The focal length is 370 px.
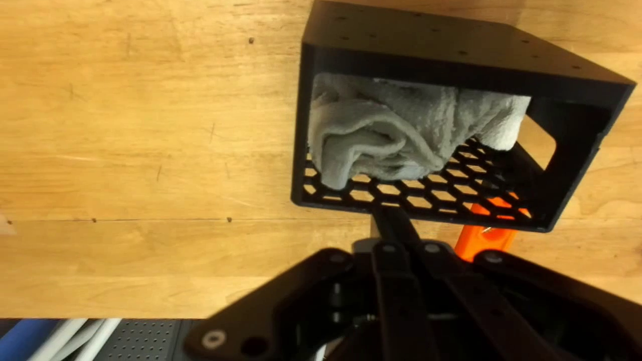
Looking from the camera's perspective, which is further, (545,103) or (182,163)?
(182,163)

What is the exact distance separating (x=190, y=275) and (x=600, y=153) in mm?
408

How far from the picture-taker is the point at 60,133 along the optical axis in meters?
0.31

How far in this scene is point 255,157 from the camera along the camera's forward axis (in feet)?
1.05

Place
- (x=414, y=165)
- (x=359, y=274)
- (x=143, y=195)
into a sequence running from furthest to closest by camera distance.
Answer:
(x=143, y=195), (x=414, y=165), (x=359, y=274)

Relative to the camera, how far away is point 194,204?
0.35m

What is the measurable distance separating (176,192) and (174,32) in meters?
0.14

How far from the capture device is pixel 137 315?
17.32 inches

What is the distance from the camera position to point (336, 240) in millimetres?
370

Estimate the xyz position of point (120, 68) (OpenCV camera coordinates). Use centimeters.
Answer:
(-15.5, -8.7, 28.2)

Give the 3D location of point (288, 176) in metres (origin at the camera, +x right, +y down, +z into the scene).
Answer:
(-0.031, -0.005, 0.330)

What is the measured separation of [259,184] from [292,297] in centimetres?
24.2

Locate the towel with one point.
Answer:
[412,120]

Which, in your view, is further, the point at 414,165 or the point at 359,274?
the point at 414,165

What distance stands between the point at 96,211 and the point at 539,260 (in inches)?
17.51

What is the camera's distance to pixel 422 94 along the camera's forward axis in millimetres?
177

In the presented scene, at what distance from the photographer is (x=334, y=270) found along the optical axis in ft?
0.38

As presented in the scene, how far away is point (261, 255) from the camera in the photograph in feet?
1.26
